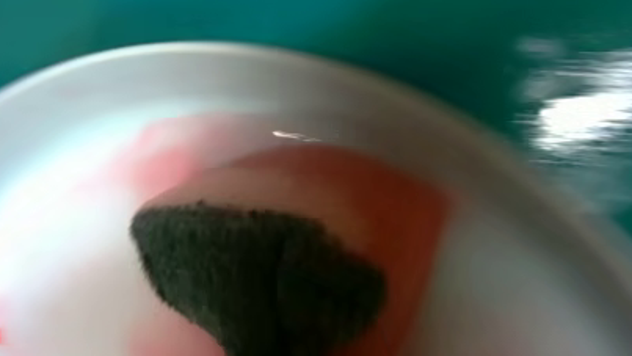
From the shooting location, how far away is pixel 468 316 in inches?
4.06

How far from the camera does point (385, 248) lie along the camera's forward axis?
103mm

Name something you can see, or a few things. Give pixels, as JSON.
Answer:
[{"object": "dark sponge", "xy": [253, 281]}]

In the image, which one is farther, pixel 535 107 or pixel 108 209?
pixel 108 209

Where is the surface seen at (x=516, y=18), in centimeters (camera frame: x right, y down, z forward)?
(3.6, -2.8, 9.5)

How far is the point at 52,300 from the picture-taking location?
120mm

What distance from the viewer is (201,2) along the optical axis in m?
0.108

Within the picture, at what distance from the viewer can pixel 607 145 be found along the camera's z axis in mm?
93

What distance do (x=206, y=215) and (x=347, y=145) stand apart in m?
0.033

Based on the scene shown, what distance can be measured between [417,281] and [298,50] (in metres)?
0.052

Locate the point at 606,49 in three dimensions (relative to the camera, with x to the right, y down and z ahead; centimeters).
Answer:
(4.9, -2.2, 9.2)

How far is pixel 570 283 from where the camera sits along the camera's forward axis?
98 millimetres

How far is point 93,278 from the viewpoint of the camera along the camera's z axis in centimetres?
11.7

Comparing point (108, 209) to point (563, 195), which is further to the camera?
point (108, 209)

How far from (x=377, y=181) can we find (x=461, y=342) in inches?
1.44

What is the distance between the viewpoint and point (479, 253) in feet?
0.333

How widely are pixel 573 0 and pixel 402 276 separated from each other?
58mm
